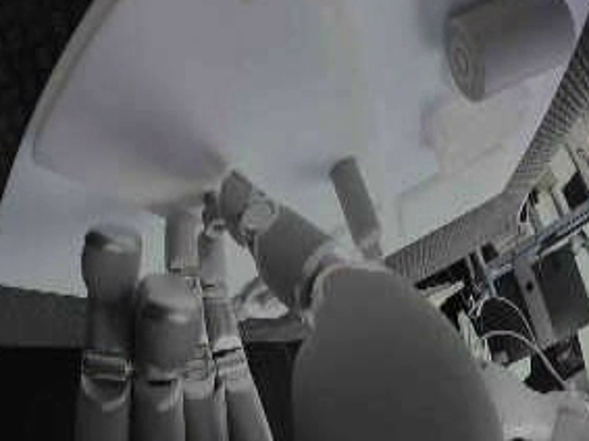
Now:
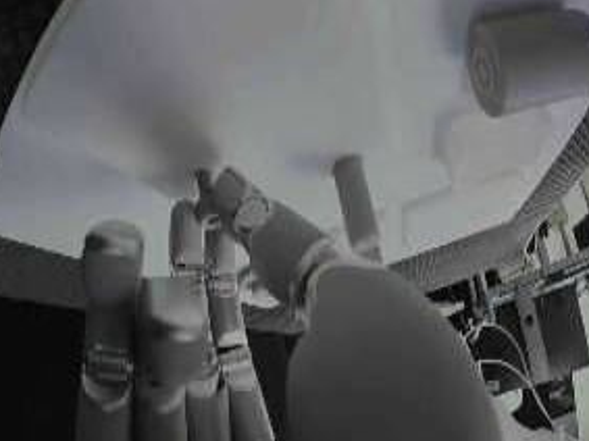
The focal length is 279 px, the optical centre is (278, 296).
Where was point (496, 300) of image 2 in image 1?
[495, 273]
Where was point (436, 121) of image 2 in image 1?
[421, 113]
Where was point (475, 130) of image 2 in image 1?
[458, 115]
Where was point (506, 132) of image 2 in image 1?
[488, 112]
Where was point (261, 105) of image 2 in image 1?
[260, 122]
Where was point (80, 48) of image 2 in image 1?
[88, 89]
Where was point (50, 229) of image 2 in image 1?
[60, 272]
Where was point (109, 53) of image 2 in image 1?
[117, 90]
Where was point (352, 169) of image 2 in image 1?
[349, 171]
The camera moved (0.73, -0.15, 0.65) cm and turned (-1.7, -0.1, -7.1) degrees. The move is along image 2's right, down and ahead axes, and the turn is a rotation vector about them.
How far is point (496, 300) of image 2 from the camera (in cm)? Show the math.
In image 1: (495, 273)
Lens distortion: too large to triangulate
Depth by eye: about 101.4 cm
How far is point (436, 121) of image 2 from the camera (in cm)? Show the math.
In image 1: (421, 113)
Lens distortion: too large to triangulate
Depth by eye: about 13.3 cm
